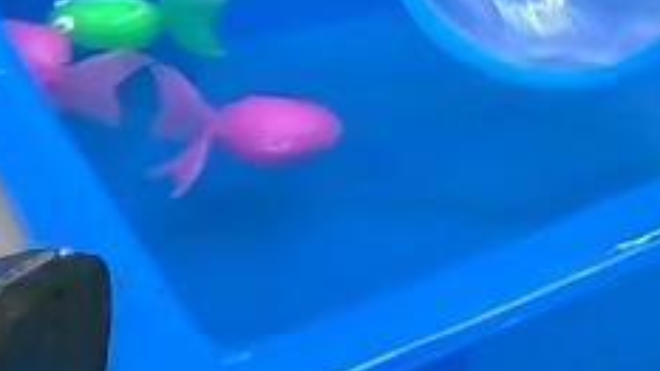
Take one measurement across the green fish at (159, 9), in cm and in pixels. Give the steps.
Actual span ≈ 3.5 cm
Opposite edges: (56, 2), (217, 14)
Span in pixels = sqrt((217 - 56)^2 + (14 - 2)^2) = 161 px
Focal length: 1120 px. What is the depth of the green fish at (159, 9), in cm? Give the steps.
Depth = focal length * actual span / span in pixels = 1120 * 3.5 / 161 = 24.3 cm
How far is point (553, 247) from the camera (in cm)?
13.4
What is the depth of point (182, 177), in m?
0.229
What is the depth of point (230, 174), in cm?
23.0
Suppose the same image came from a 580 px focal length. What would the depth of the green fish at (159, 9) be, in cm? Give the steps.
Depth = focal length * actual span / span in pixels = 580 * 3.5 / 161 = 12.6 cm
